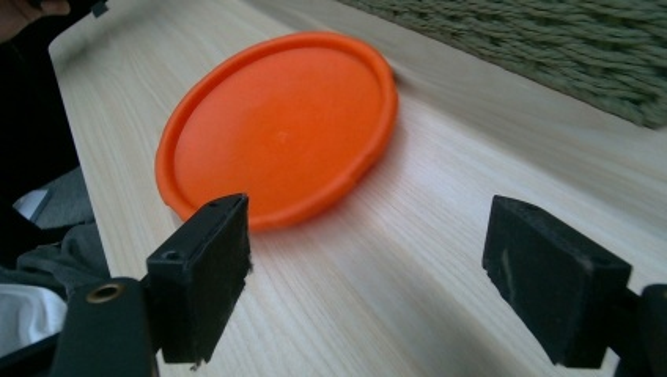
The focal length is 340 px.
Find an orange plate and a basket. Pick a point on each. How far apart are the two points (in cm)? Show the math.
Orange plate: at (279, 129), depth: about 21.8 cm
Basket: at (584, 46), depth: about 14.4 cm
Gap in the image plane: about 14.3 cm
Depth gap = 21.8 - 14.4 = 7.4 cm
Straight-line distance = sqrt(gap in the image plane^2 + depth gap^2) = sqrt(14.3^2 + 7.4^2) = 16.1 cm
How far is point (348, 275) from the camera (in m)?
0.158
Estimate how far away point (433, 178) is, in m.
0.169
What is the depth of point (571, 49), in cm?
14.9
